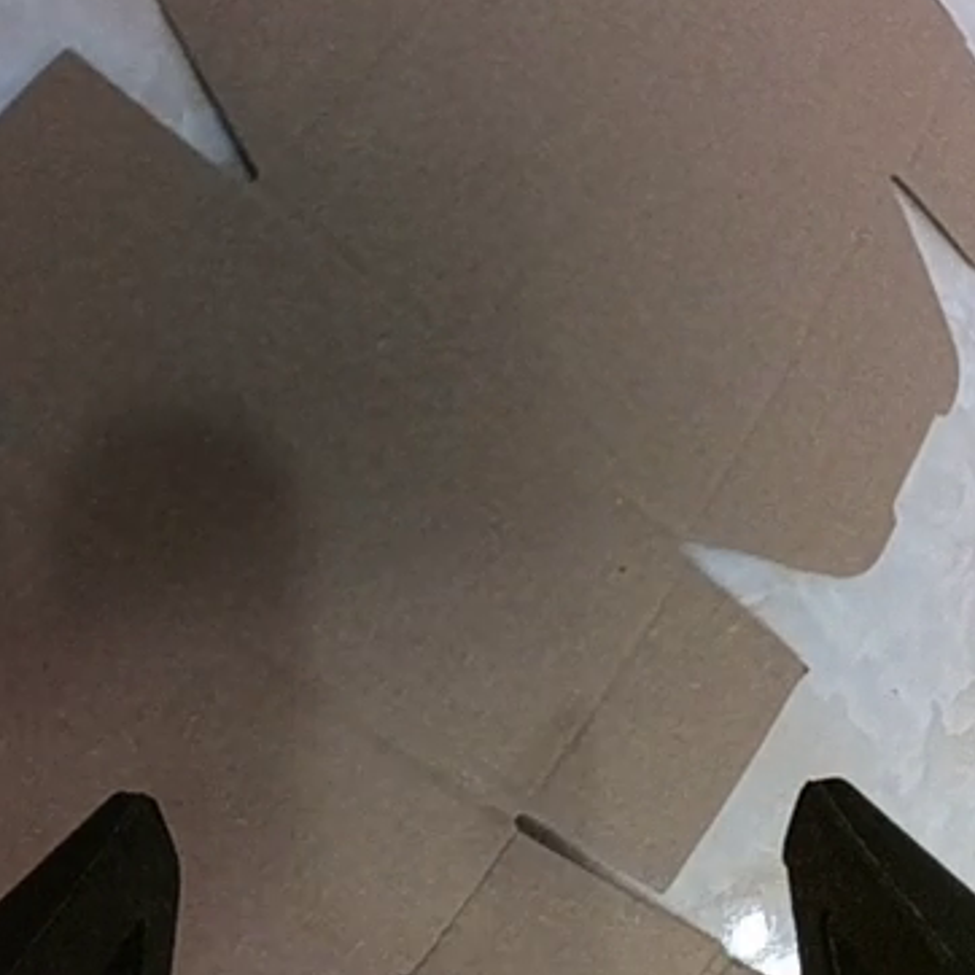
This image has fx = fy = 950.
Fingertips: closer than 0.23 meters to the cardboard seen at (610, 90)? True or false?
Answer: true
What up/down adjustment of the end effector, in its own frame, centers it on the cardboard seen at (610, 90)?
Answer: 0.056 meters up
